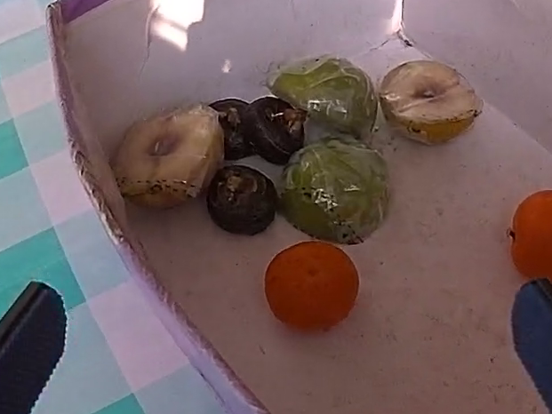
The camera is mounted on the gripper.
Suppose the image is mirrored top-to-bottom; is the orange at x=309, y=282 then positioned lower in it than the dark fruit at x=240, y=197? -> no
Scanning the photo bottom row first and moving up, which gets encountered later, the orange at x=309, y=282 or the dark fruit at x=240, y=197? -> the dark fruit
